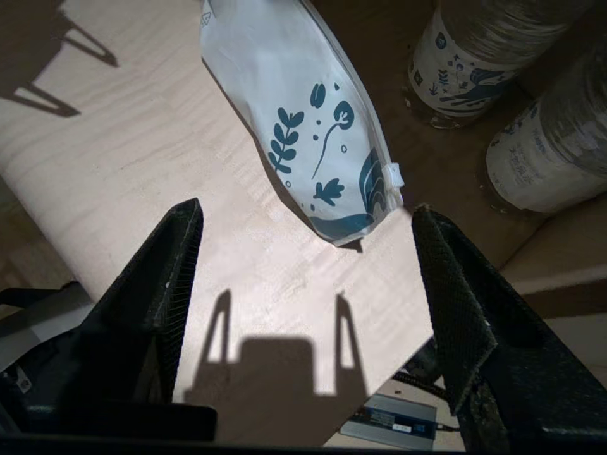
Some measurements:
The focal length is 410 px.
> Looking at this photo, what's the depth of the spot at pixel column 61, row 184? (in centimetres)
Depth: 27.0 centimetres.
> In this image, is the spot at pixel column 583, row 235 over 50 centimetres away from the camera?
No
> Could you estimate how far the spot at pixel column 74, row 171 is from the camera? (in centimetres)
It's 27.3 centimetres away.
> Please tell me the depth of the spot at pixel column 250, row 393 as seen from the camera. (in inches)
9.8 inches, roughly.
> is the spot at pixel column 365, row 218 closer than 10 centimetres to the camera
No
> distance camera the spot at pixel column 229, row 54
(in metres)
It's 0.283 metres away.
